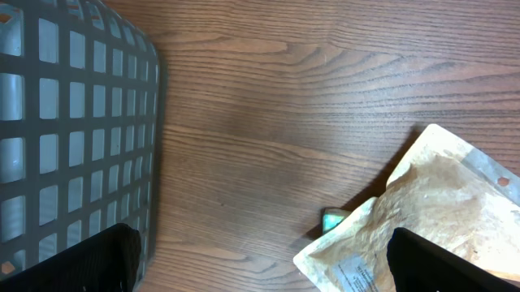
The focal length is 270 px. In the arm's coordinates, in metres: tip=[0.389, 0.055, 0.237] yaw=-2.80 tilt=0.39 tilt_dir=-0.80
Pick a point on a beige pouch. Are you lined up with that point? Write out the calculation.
Beige pouch: pixel (450, 195)
Going straight down, the gripper lands at: (293, 155)
Error right in the picture ≈ 0.147 m
Error up in the picture ≈ -0.023 m
Picture right, in the arm's axes = (cos(yaw), sin(yaw)) = (cos(-2.80), sin(-2.80)) = (-0.942, -0.335)
Picture up, in the arm's axes = (-sin(yaw), cos(yaw)) = (0.335, -0.942)
Move = error right × picture right + error up × picture up = 0.147 × (-0.942, -0.335) + (-0.023) × (0.335, -0.942) = (-0.146, -0.028) m
Goal = tip + move = (0.389, 0.055) + (-0.146, -0.028) = (0.243, 0.027) m
Distance to move = √((-0.146)² + (-0.028)²) = 0.149 m
Lined up (within 0.02 m)? 0.149 ≥ 0.02, so no
